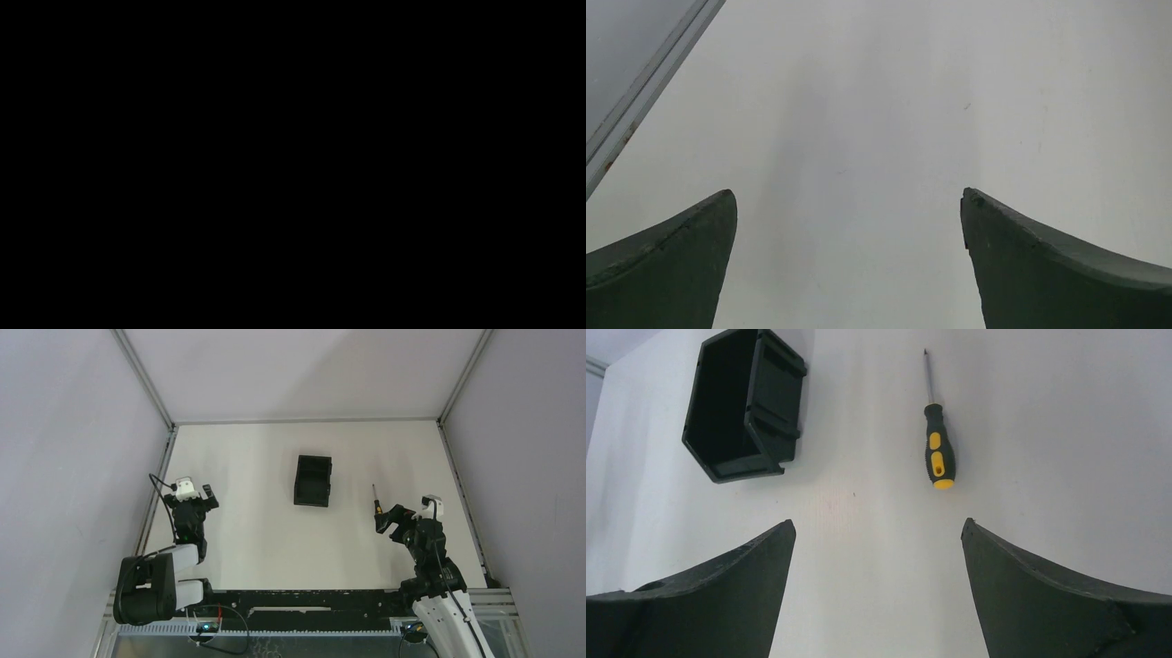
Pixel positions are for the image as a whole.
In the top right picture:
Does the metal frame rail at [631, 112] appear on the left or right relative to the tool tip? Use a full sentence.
The lateral correction needed for the metal frame rail at [631, 112] is to the left.
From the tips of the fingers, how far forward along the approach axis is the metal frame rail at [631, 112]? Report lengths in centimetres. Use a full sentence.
For the fingertips to be even with the metal frame rail at [631, 112], the arm must advance 15.4 cm.
